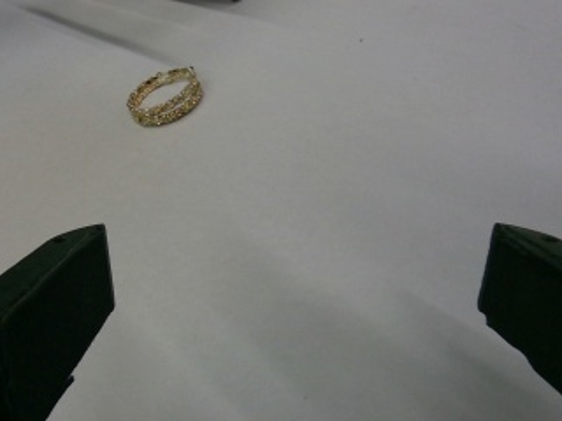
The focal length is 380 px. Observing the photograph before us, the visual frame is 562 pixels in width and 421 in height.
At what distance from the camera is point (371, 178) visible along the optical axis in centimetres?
16.0

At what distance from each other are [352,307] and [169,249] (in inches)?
2.96

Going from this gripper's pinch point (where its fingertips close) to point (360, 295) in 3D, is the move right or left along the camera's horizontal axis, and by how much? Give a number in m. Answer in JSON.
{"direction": "right", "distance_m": 0.024}

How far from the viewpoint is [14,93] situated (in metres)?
0.259

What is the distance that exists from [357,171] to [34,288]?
5.09 inches

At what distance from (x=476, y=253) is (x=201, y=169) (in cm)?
11.9

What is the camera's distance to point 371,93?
19.3 cm

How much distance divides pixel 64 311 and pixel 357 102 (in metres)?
0.162

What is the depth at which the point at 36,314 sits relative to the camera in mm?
61

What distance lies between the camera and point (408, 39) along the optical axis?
0.714 feet

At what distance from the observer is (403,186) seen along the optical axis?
0.154 m

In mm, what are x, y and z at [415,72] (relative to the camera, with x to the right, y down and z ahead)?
(68, -70, 198)

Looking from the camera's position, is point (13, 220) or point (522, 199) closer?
point (522, 199)

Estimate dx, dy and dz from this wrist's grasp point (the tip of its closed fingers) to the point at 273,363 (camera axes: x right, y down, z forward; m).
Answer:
(-0.005, 0.040, 0.006)

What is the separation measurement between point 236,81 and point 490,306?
0.179 meters

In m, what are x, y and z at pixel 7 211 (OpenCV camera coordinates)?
(-0.138, 0.000, 0.184)

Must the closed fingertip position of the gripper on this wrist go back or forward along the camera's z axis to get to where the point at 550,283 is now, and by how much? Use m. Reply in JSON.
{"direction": "back", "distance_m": 0.039}

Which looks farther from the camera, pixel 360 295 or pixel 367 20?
pixel 367 20

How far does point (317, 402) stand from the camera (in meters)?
0.111

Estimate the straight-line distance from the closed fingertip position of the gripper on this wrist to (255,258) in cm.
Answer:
3.5

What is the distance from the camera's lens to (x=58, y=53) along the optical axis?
0.286 m

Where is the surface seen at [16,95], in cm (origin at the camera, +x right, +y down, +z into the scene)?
(-18.7, -8.2, 25.7)

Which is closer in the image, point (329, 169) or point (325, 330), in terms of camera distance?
point (325, 330)

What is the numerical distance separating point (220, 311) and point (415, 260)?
0.229ft

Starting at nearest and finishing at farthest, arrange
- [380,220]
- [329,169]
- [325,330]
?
[325,330], [380,220], [329,169]

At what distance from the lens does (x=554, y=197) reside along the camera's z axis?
0.463 feet

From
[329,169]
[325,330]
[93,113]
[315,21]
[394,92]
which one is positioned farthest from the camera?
[315,21]
